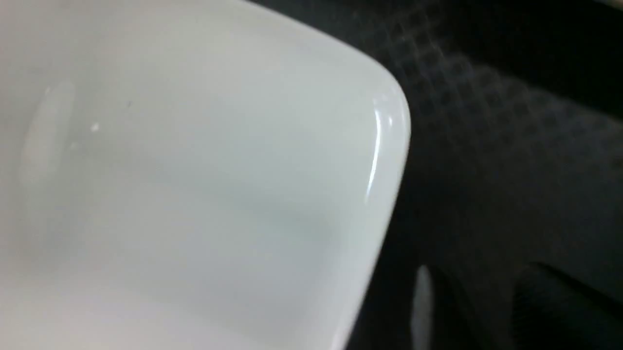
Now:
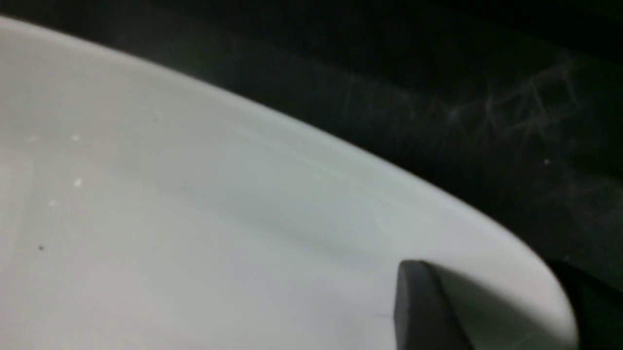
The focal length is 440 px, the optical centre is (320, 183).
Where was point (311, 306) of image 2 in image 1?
[275, 120]
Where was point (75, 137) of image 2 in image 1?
[144, 36]
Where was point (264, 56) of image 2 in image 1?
out of view
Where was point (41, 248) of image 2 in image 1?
[124, 103]
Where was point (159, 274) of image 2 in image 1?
[193, 111]
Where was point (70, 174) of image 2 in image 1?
[141, 58]
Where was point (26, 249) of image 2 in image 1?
[115, 103]
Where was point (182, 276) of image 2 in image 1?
[206, 111]
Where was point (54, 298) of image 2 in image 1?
[133, 131]
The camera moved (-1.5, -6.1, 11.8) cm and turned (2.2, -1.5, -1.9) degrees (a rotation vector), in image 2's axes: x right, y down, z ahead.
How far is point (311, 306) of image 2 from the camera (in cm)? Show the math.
Match in image 1: (275, 120)
Lens distortion: small
With the camera's turn undone = (275, 120) rotated by (-2.2, 1.5, 1.9) degrees = (289, 136)
Shift in y = 136 - 306 = -170 px
Pixels from centre = 136 - 183 = -47 px
Depth = (focal length · move down - pixels from centre · move ahead) / shift = (440 · (-6.1) - (-47) · 11.8) / (-170) = (-2684 - (-554.6)) / (-170) = -2129.4 / (-170) = 12.5 cm
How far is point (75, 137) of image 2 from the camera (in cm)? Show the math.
Match in image 1: (144, 36)
Lens distortion: small
With the camera's turn undone = (144, 36) rotated by (-2.2, 1.5, 1.9) degrees = (164, 50)
Shift in x = 164 - 75 = 89 px
Pixels from centre = 164 - 320 = -156 px
Depth = (focal length · move right - pixels from centre · move ahead) / shift = (440 · (-1.5) - (-156) · 11.8) / 89 = (-660 - (-1840.8)) / 89 = 1180.8 / 89 = 13.3 cm
